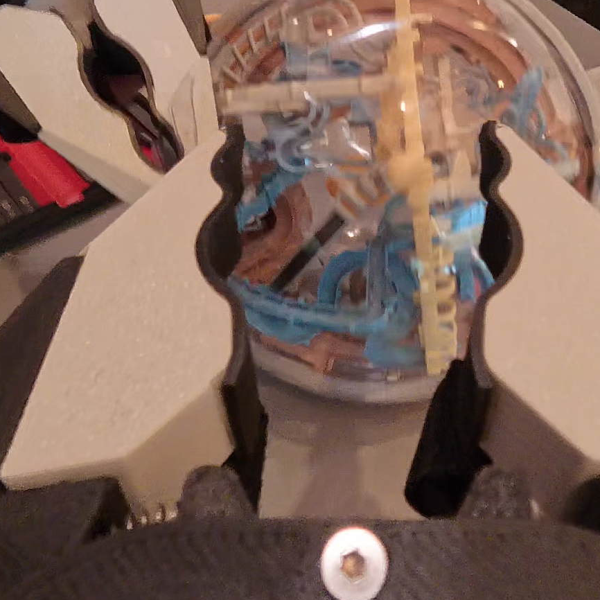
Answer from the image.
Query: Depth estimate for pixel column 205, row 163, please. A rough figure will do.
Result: 11 centimeters
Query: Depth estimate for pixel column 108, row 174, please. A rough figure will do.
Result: 19 centimeters
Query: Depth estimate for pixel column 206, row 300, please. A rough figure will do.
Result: 8 centimeters
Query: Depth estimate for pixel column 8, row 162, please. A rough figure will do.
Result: 40 centimeters
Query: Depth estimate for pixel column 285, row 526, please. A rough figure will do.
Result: 6 centimeters
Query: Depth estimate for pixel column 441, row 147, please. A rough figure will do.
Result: 16 centimeters
